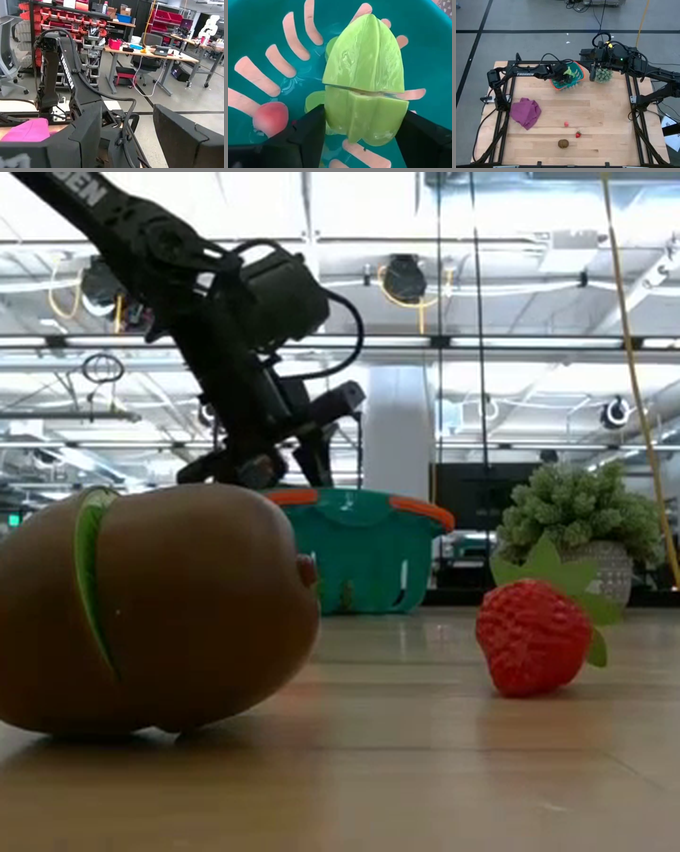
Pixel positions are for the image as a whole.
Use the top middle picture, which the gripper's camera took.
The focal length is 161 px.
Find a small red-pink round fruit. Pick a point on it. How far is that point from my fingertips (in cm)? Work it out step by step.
Where the fingertips would meet: pixel (360, 113), depth ≈ 11.0 cm
Small red-pink round fruit: pixel (271, 118), depth ≈ 14.0 cm
Forward = object depth − fingertip depth = 14.0 − 11.0 = 3.0 cm
Right of the fingertips ≈ -7.6 cm
Down from the fingertips ≈ 1.0 cm
Distance = √(forward² + right² + down²) = √(3.0² + (-7.6)² + 1.0²) = 8.2 cm
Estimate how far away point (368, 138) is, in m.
0.091
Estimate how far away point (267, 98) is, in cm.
16.0
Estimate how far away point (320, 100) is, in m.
0.159
